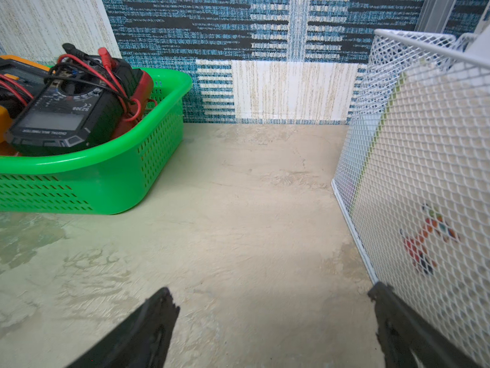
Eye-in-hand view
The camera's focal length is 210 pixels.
right shift needed to reach the green basket at (x=100, y=179)? Yes or no? No.
Q: how far are the fingertips from the black multimeter at (x=69, y=119)? I need it in m. Just the number. 0.226
Ignoring left-right and up-down, how far ahead of the fingers along the gripper's axis is the green basket at (x=100, y=179)? I need it in m. Just the number. 0.120
